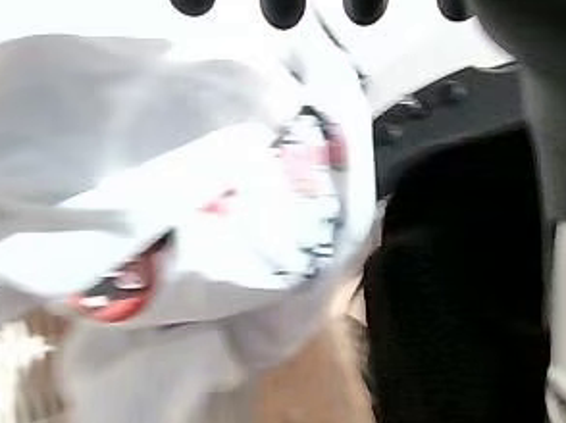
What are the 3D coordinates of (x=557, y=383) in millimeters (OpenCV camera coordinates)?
(44, 27, 97)

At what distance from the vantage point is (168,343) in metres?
0.245

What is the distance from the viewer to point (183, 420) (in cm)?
25.2

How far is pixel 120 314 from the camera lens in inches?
8.05

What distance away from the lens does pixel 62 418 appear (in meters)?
0.223

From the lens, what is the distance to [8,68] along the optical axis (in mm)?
175

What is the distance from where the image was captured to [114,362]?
0.237 metres

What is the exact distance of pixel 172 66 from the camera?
190 millimetres

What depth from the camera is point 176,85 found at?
0.193m

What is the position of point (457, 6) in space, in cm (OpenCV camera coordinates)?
(4.4, -5.2, 14.8)

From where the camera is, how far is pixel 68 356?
0.759ft
